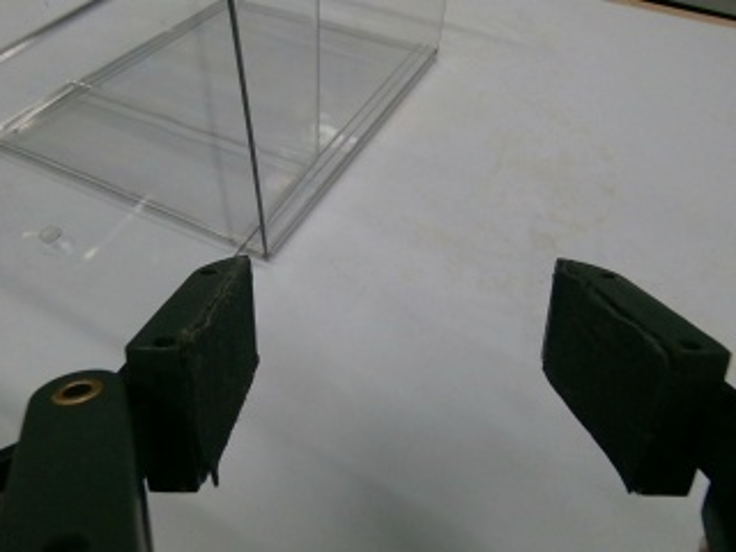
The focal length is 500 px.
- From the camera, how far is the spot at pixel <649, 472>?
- 7.3 cm
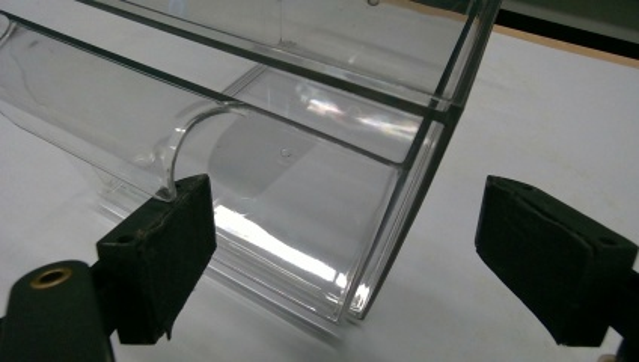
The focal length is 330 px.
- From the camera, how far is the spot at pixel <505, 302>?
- 15.2 cm
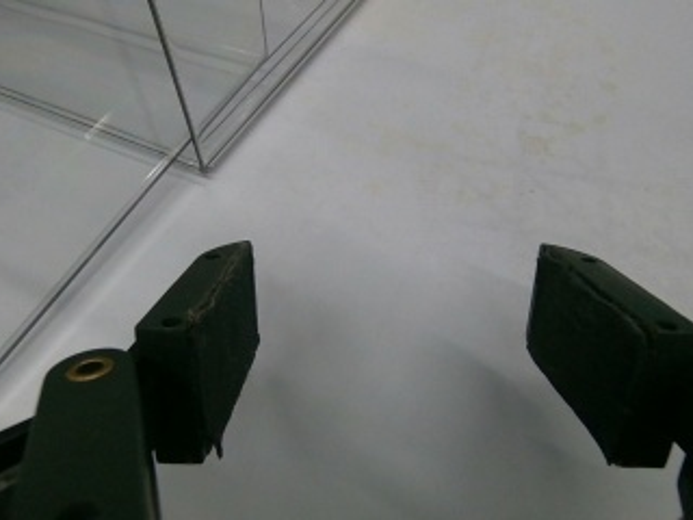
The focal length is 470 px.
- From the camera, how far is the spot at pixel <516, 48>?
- 19.6 cm
